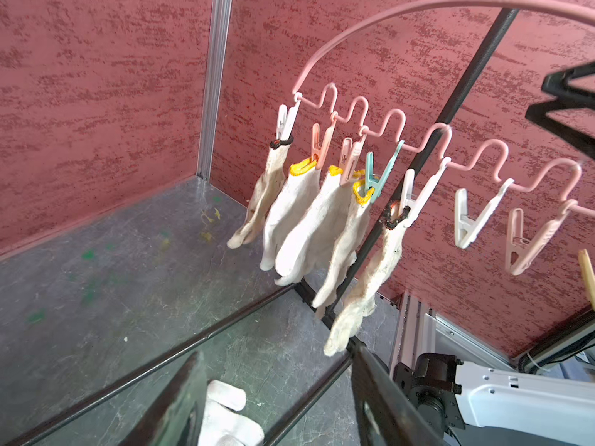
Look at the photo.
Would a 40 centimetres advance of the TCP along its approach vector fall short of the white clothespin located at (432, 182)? Nope.
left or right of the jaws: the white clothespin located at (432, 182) Right.
